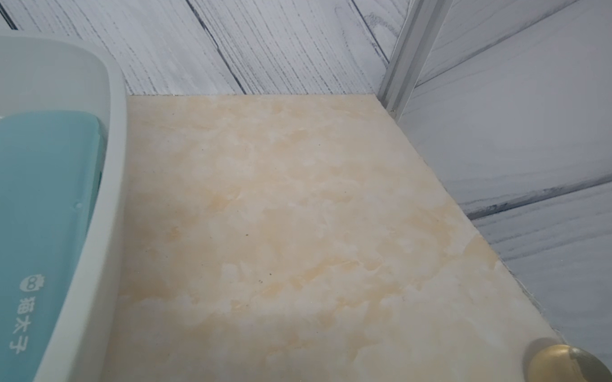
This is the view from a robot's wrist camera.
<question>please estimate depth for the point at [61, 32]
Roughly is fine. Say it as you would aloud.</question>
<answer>thirty-one centimetres</answer>
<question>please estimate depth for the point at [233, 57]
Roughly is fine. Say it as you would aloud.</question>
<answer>thirty-eight centimetres</answer>
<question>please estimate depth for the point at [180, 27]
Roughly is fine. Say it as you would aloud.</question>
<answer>thirty-four centimetres</answer>
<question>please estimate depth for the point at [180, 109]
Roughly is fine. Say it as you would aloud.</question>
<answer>thirty-four centimetres</answer>
